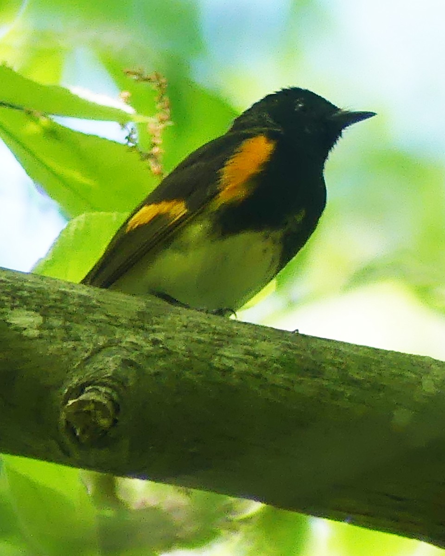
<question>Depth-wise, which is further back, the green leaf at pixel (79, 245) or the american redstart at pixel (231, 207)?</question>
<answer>the american redstart</answer>
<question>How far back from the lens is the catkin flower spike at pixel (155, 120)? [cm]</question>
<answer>39.1 cm</answer>
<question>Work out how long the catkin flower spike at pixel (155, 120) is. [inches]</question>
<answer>1.3 in</answer>
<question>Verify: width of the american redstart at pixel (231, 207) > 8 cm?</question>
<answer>no</answer>
